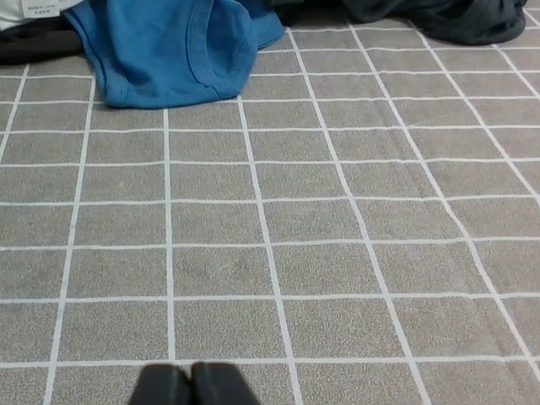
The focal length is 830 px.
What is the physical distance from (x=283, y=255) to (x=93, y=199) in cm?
10.8

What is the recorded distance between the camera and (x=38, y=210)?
42.4cm

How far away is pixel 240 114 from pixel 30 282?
0.675 feet

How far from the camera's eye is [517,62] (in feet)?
2.050

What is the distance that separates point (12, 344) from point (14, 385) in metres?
0.024

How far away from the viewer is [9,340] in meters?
0.340

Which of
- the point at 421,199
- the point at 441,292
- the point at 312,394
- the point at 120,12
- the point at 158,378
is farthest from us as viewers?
the point at 120,12

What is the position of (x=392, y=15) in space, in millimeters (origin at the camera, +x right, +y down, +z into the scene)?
(96, -149, 679)

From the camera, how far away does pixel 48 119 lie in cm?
50.8

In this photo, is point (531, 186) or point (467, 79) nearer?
point (531, 186)

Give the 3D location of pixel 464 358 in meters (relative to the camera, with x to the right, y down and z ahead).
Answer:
(0.080, 0.065, 0.360)

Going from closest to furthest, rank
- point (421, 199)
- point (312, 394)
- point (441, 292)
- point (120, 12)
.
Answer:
point (312, 394)
point (441, 292)
point (421, 199)
point (120, 12)

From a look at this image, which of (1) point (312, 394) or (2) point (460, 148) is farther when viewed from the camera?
(2) point (460, 148)

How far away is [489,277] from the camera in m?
0.410

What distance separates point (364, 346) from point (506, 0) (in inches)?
15.41

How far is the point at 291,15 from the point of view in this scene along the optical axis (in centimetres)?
66.8

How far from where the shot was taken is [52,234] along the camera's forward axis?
407mm

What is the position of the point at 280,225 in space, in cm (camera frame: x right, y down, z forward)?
(0.5, 1.2, 43.0)

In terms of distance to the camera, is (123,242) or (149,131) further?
(149,131)

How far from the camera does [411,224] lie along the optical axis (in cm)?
44.1

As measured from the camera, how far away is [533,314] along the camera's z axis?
38.8cm

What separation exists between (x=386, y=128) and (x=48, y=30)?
25.0cm

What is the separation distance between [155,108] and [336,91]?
0.407 feet
